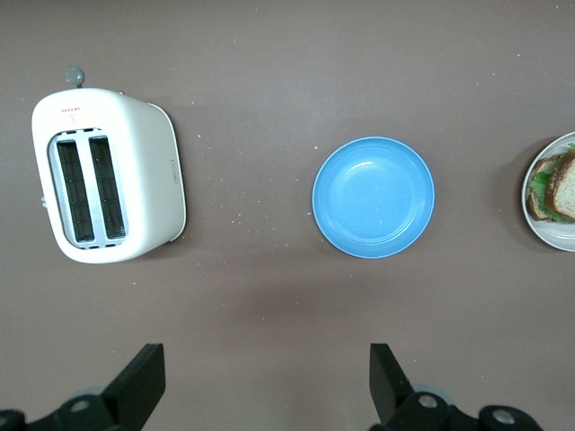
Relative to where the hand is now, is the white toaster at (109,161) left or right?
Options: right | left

left

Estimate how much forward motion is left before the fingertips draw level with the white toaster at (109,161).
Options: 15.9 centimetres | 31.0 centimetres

31.0 centimetres

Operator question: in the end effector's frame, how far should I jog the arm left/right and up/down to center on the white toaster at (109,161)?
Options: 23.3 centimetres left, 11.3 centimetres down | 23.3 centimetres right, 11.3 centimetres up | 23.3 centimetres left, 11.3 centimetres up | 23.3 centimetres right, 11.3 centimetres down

23.3 centimetres left, 11.3 centimetres up

